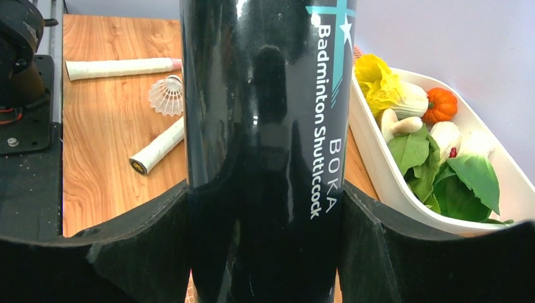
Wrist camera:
Which way should I push the black tube near (268,57) to get it farther from the white tube near (146,159): right or left, from the camera's view?
(A) right
(B) left
(A)
Which vertical line of a 3x3 composition grid lies closer to the white tube near (146,159): left or right?
(A) left
(B) right
(A)
Moving the black tube near (268,57) and the white tube near (146,159) only sideways so that one eclipses the other as seen from the camera, which gets eclipsed, the white tube near (146,159) or the black tube near (268,57)?
(A) the black tube
(B) the white tube
(B)
